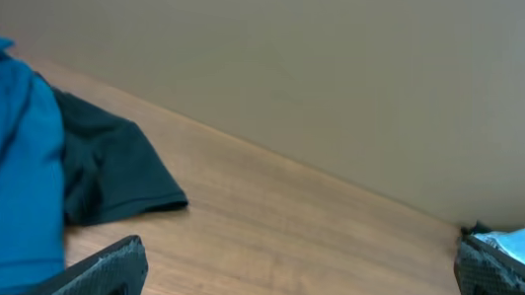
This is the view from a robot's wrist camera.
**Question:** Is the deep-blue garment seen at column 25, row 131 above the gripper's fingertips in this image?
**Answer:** yes

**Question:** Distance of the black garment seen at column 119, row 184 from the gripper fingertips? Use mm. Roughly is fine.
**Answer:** 360 millimetres

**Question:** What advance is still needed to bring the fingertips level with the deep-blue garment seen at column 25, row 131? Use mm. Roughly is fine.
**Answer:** 253 millimetres

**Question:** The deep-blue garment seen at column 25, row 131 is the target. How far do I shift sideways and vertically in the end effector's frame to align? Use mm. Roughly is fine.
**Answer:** 314 millimetres left and 78 millimetres down

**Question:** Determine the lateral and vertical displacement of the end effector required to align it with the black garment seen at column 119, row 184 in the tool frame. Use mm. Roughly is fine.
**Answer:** 220 millimetres left and 144 millimetres down

